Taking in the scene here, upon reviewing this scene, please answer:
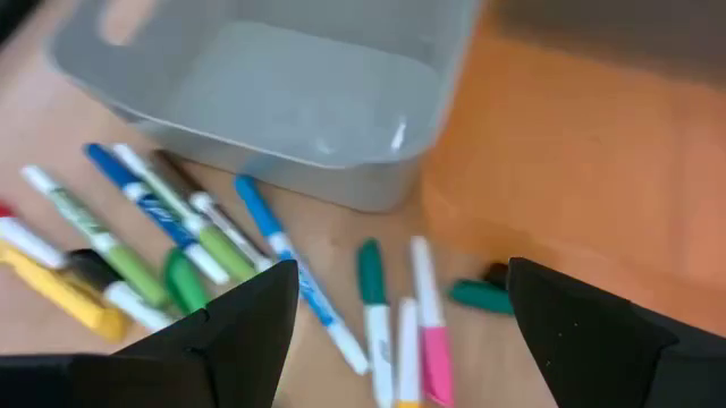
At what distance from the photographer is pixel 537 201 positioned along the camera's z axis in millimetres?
220

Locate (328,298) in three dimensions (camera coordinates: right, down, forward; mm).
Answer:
(-21, 50, 202)

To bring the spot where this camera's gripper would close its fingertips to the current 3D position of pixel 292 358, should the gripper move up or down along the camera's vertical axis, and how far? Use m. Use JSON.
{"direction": "down", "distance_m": 0.060}

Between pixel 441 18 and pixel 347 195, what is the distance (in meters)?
0.12

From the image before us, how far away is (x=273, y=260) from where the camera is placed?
0.21 metres

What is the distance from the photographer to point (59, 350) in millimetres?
195

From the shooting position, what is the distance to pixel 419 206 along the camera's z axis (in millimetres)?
222

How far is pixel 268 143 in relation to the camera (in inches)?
9.29

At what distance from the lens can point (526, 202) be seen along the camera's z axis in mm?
220

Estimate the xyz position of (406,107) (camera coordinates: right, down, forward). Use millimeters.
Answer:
(27, -67, 246)

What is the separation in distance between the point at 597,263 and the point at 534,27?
0.18 meters

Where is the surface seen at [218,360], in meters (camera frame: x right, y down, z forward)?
(-0.025, 0.026, 0.062)

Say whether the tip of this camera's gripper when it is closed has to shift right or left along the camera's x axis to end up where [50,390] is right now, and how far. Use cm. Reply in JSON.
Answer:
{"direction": "left", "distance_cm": 4.2}

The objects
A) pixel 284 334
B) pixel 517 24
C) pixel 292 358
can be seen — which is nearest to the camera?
pixel 284 334

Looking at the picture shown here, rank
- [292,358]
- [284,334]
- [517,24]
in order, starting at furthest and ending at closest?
[517,24], [292,358], [284,334]

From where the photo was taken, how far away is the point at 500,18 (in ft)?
0.90

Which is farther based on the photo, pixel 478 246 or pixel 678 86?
pixel 678 86

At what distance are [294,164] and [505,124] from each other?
14.6cm

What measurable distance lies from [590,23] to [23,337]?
41.7cm

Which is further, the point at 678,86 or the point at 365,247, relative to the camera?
the point at 678,86

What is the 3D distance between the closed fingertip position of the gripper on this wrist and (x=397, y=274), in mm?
99

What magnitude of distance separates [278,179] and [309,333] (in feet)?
0.29

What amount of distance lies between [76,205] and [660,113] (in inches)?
14.99

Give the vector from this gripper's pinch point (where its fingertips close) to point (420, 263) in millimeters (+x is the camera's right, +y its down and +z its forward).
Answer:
(20, 12, 94)

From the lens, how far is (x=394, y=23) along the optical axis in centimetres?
24.1

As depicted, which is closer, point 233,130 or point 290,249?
point 290,249

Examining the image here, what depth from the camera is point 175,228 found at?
213 mm
